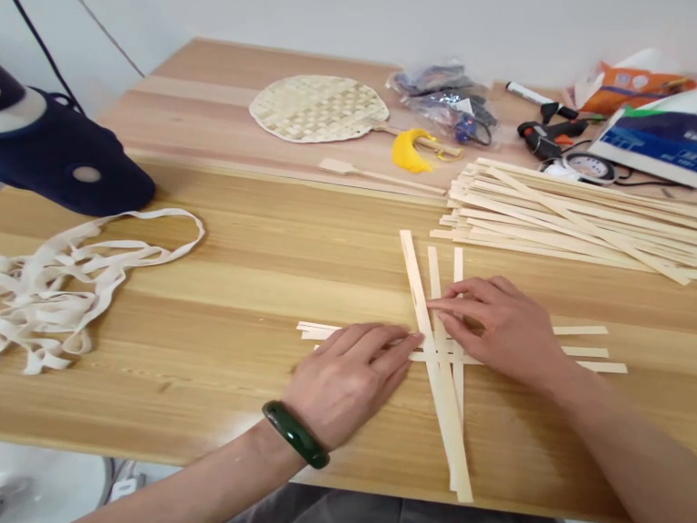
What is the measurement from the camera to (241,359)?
0.280m

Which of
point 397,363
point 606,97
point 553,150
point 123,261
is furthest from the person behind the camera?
point 606,97

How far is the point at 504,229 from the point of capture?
0.324m

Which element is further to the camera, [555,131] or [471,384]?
[555,131]

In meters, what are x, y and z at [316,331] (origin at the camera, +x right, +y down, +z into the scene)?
(-0.029, 0.090, 0.280)

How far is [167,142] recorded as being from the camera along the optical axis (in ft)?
1.571

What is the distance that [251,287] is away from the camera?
0.326 m

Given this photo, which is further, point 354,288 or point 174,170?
point 174,170

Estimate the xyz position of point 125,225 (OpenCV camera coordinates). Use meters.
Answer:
(-0.243, -0.049, 0.391)

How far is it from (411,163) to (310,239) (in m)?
0.207

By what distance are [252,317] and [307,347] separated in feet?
0.226

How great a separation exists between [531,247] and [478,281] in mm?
125

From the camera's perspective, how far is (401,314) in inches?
11.21

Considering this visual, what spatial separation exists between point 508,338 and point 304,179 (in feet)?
1.172

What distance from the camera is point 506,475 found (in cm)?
18.6

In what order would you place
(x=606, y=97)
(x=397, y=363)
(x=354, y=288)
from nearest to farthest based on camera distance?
(x=397, y=363), (x=354, y=288), (x=606, y=97)

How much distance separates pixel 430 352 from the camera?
253 mm

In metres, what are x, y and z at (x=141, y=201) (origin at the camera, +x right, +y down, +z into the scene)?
(-0.226, -0.085, 0.394)

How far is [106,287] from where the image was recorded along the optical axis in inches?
13.25

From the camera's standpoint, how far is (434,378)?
0.783ft

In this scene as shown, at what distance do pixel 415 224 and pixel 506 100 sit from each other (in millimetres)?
396

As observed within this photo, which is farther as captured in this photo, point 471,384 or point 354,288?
point 354,288

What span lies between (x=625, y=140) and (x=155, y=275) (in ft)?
2.067
